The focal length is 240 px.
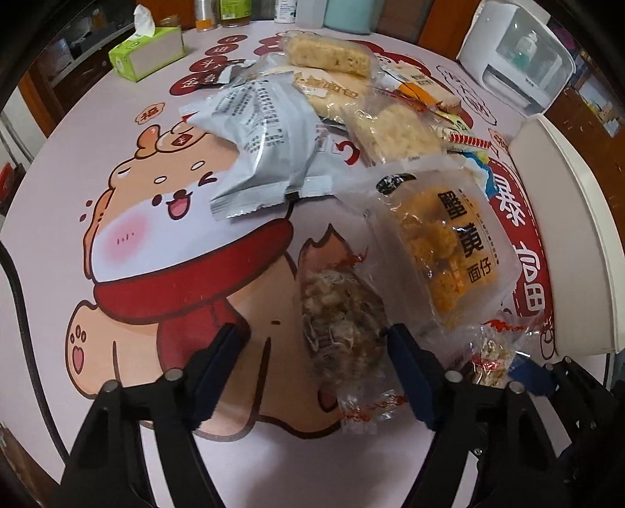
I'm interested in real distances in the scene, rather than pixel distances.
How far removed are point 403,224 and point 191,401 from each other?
12.0 cm

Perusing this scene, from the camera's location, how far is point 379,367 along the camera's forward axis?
10.0 centimetres

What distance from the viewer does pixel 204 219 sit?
14.3cm

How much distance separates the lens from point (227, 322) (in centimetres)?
12.4

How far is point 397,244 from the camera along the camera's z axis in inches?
4.63

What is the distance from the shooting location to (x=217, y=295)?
0.422 feet

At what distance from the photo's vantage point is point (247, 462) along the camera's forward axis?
9.7cm

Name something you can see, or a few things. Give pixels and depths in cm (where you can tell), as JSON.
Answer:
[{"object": "silver foil packet", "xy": [266, 145], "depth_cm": 11.0}, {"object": "green tissue box", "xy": [147, 51]}, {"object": "clear-wrapped puffed snack", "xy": [343, 332]}, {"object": "white appliance", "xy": [515, 59]}]

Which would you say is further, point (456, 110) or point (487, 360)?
point (456, 110)

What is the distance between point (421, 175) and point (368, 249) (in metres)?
0.06

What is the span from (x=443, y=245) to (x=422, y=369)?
0.211 feet

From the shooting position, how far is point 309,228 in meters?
0.15

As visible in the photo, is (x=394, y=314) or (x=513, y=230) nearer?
(x=394, y=314)

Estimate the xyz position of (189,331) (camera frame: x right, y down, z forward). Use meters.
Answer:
(-0.068, 0.037, 0.119)

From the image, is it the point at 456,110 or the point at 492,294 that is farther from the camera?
the point at 456,110

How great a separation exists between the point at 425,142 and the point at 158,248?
8.07 inches

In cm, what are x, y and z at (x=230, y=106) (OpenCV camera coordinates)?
(-4.7, -9.3, 11.3)

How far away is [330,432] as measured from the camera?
10.9 cm
